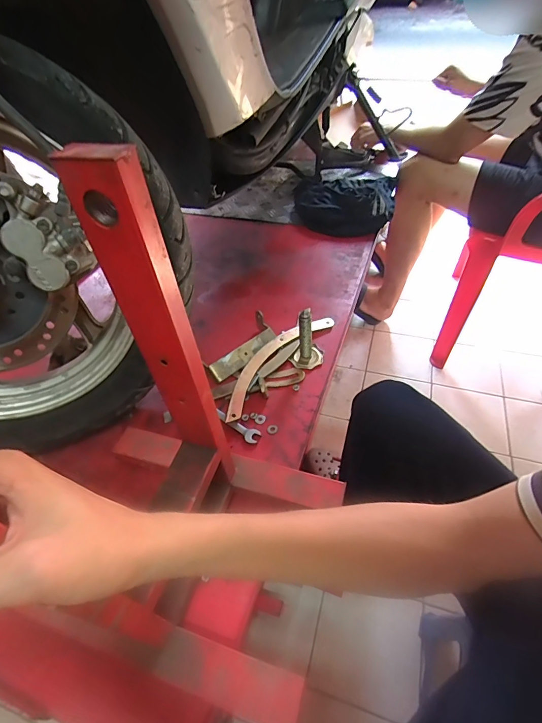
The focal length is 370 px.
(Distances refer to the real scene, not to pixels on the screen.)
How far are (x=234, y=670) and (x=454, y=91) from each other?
1.338 metres

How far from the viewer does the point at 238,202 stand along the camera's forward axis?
1023 mm

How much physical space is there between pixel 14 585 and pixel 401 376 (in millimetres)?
1186

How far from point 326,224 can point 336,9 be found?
38.1cm

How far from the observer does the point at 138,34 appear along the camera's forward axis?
0.377 m

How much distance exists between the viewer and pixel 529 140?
85.1cm

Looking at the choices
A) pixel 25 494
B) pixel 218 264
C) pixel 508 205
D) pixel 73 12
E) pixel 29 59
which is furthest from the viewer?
pixel 508 205

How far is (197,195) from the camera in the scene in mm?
574

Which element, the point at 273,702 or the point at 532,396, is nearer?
the point at 273,702

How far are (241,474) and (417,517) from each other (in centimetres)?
20.9

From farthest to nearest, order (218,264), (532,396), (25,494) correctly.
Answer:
(532,396) > (218,264) > (25,494)

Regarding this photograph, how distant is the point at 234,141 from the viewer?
0.513 metres

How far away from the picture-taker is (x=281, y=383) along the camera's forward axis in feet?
1.862

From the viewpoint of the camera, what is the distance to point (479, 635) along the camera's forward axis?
37.4 cm

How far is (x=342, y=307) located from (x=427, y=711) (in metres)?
0.540

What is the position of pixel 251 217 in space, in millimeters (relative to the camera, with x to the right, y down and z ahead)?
(-49, -367, 952)

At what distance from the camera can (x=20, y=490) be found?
164mm

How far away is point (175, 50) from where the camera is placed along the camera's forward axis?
14.03 inches

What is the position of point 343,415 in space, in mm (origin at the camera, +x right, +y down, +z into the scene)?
(215, 160, 1104)

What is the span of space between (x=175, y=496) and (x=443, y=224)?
1363 millimetres

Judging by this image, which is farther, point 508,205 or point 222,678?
point 508,205

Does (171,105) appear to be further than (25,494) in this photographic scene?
Yes

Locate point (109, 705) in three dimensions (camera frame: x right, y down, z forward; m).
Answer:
(-0.137, 0.292, 0.317)
